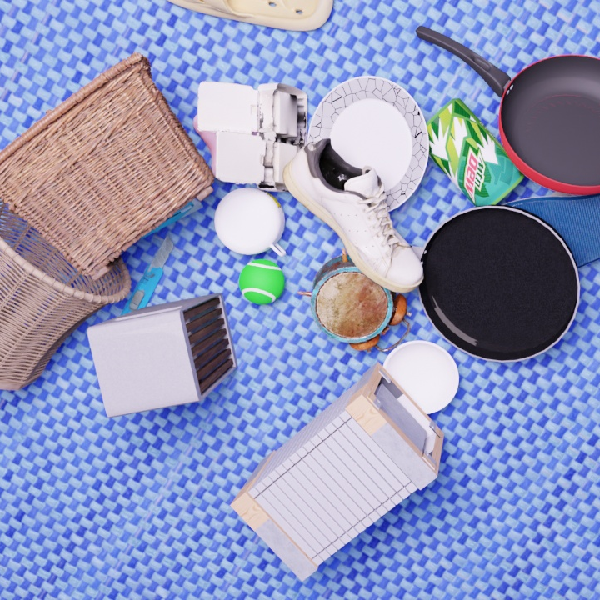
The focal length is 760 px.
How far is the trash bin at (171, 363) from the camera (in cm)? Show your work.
Endpoints: (95, 369), (231, 342)
Actual span: about 18.7 cm
Span in the image = sqrt((231 - 95)^2 + (369 - 342)^2) = 139 px
Distance from the camera = focal length * actual span / span in the image = 760 * 18.7 / 139 = 102.2 cm
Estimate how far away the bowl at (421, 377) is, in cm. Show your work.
Endpoints: (399, 344), (452, 400)
Actual span: about 11.2 cm
Span in the image = sqrt((452 - 399)^2 + (400 - 344)^2) = 77 px
Distance from the camera = focal length * actual span / span in the image = 760 * 11.2 / 77 = 110.5 cm
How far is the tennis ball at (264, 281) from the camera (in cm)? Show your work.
Endpoints: (238, 281), (284, 281)
Actual span: about 6.7 cm
Span in the image = 284 - 238 = 46 px
Distance from the camera = focal length * actual span / span in the image = 760 * 6.7 / 46 = 110.7 cm
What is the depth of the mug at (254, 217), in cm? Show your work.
Endpoints: (214, 221), (284, 221)
Actual span: about 10.0 cm
Span in the image = 284 - 214 = 70 px
Distance from the camera = focal length * actual span / span in the image = 760 * 10.0 / 70 = 108.6 cm
